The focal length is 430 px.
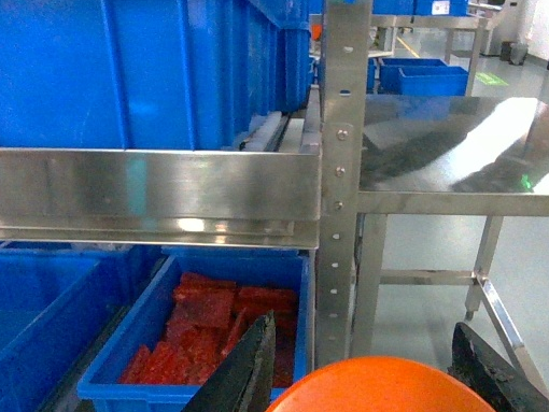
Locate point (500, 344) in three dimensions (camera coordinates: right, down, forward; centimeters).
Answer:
(74.4, 45.9, 134.8)

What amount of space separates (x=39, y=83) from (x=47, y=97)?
0.043 ft

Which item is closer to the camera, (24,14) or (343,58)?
(24,14)

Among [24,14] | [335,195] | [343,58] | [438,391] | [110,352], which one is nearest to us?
[438,391]

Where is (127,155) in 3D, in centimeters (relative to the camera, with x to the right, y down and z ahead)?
(-13.4, -4.6, 41.3)

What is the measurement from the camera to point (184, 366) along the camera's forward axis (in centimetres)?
81.6

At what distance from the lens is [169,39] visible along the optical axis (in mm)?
386

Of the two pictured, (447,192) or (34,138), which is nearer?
(34,138)

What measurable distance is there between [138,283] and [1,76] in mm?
880

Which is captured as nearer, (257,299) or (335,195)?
(335,195)

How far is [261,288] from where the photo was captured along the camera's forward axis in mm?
1018

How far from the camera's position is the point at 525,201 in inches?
25.00

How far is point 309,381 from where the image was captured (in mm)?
67

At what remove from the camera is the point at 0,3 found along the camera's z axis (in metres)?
0.39

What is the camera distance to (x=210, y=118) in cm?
41.2

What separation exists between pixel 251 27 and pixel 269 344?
50.1 cm

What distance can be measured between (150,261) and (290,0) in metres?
0.82

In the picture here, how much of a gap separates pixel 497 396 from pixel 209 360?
83.9cm

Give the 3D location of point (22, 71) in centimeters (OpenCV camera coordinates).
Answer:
(-22.3, -11.9, 40.8)

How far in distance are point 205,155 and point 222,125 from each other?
4.0 cm

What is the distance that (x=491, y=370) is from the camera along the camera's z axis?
72 mm

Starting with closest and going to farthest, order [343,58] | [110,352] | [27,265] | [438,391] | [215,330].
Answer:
[438,391]
[343,58]
[110,352]
[215,330]
[27,265]

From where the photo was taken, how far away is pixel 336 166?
0.54 m
